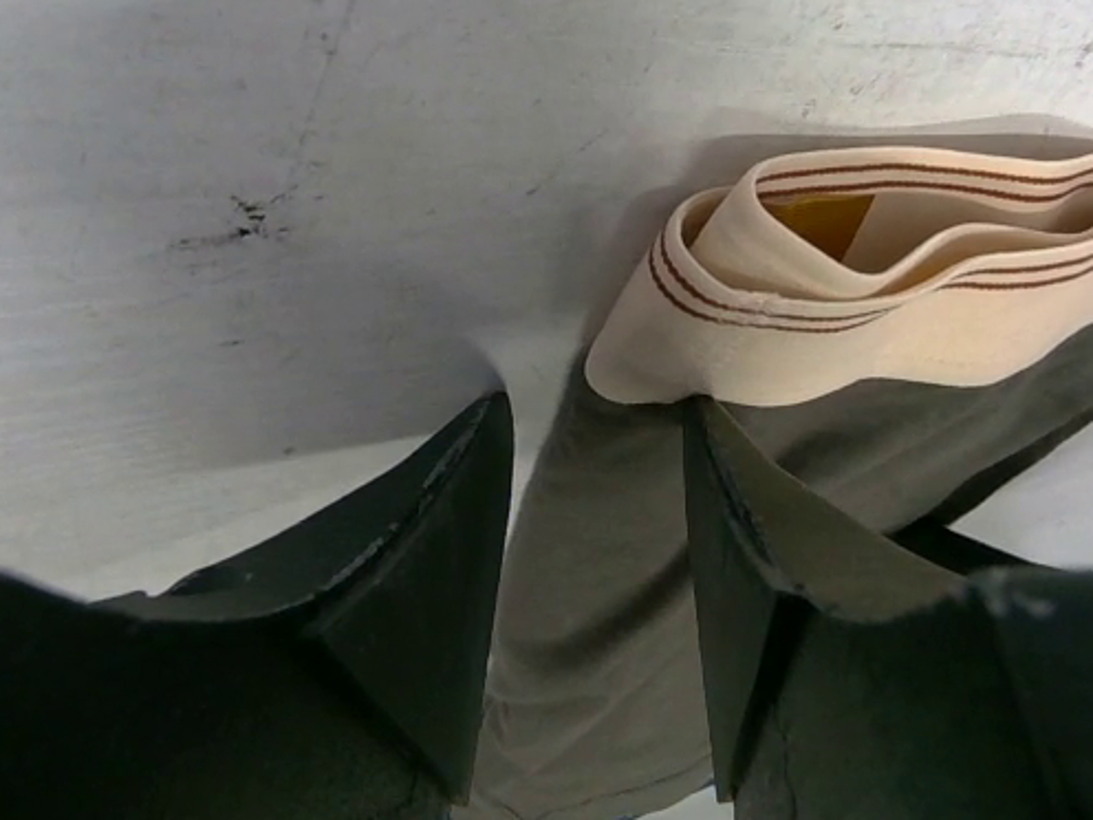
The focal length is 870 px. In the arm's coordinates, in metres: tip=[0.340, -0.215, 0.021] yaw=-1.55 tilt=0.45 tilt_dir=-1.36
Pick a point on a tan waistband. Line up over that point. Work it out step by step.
Tan waistband: pixel (920, 333)
Where the gripper would land: (587, 388)
Error right in the picture ~ 0.068 m
Error up in the picture ~ -0.008 m, ignoring height (the point only appears above the landing spot because of the viewpoint)
Picture right, in the arm's axes = (cos(yaw), sin(yaw)) = (cos(-1.55), sin(-1.55)) = (0.021, -1.000)
Picture up, in the arm's axes = (-sin(yaw), cos(yaw)) = (1.000, 0.021)
Move = error right * picture right + error up * picture up = 0.068 * (0.021, -1.000) + (-0.008) * (1.000, 0.021) = (-0.007, -0.068) m
New position = tip + move = (0.340, -0.215) + (-0.007, -0.068) = (0.333, -0.283) m
Distance to move = sqrt((-0.007)**2 + (-0.068)**2) = 0.068 m
Lined up before moving (within 0.02 m)? 0.068 >= 0.02, so no
